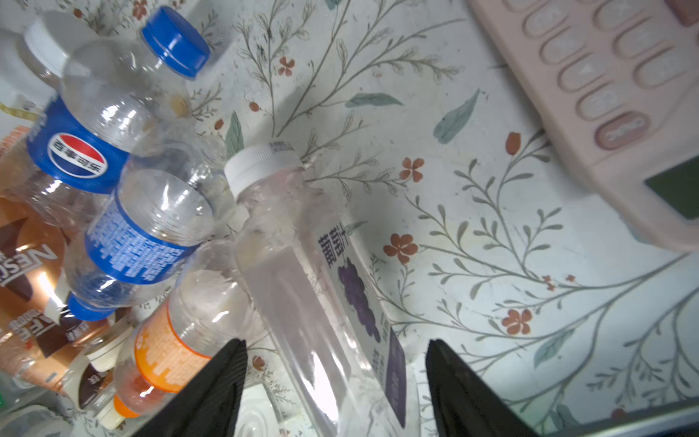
From where the picture was taken, the white cap at pixel (258, 161) is about 0.118 m away.
To bring the jaws onto the white cap at pixel (258, 161) vertically in the wrist view, the gripper should travel 0.055 m up.
You point straight at the pink calculator at pixel (603, 59) after moving 0.115 m to the right and 0.095 m up.
Aligning the TCP with the white cap at pixel (258, 161) requires a shift to the left.
Depth-wise, along the approach, the pink calculator at pixel (603, 59) lies in front of the fingers by 0.057 m.
